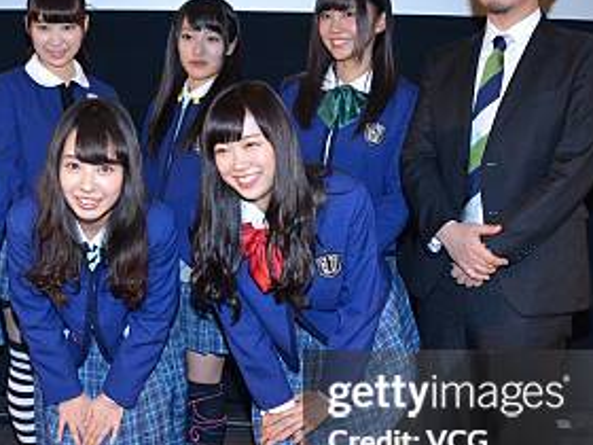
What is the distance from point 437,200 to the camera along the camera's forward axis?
6.84ft

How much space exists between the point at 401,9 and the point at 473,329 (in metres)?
1.58

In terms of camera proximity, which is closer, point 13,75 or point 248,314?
point 248,314

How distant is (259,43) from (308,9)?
0.21 metres

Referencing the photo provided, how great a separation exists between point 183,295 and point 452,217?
2.26 feet

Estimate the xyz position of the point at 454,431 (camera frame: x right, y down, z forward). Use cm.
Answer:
(38, 51, 235)

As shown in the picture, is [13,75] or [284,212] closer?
[284,212]

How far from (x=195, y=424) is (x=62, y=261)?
73cm

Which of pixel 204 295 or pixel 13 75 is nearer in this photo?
pixel 204 295

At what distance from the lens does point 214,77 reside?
7.77ft

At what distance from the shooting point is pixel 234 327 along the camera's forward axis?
1959 mm

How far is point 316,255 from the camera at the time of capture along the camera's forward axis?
192cm

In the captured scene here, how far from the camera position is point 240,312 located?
1951 mm

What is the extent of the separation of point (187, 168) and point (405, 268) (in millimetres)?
575

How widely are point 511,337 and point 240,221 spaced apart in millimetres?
607

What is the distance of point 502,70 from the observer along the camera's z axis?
2.04 m

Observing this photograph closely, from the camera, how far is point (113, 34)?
125 inches

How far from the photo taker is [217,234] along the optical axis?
191cm

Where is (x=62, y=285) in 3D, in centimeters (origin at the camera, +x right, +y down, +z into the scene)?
(-49, 13, 195)

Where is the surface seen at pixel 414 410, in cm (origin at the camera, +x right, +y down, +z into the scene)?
(27, 44, 225)

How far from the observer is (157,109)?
2.43 m
